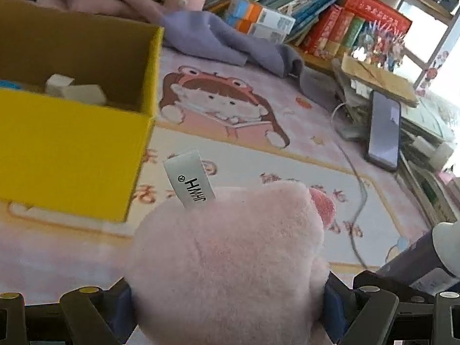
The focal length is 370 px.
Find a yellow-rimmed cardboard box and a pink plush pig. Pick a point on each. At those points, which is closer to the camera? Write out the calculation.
Yellow-rimmed cardboard box: pixel (29, 147), depth ≈ 25.0 cm
Pink plush pig: pixel (226, 277), depth ≈ 10.6 cm
Depths: 10.6 < 25.0
Closer to the camera: pink plush pig
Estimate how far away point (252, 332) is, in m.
0.105
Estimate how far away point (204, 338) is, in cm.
10.5
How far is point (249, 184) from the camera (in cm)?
44.2
